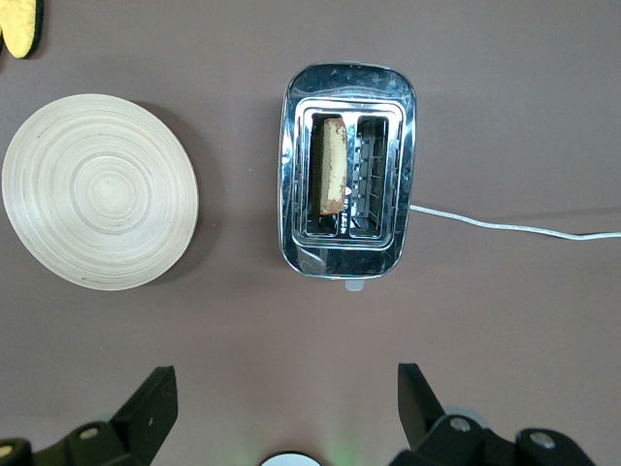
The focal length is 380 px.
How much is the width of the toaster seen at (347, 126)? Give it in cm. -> ~15.5 cm
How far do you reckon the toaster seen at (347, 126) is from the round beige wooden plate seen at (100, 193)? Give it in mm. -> ~425 mm
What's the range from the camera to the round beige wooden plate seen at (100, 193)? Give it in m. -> ~0.603 m
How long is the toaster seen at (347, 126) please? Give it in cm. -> ~24.9 cm
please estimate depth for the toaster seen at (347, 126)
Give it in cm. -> ~42.8 cm
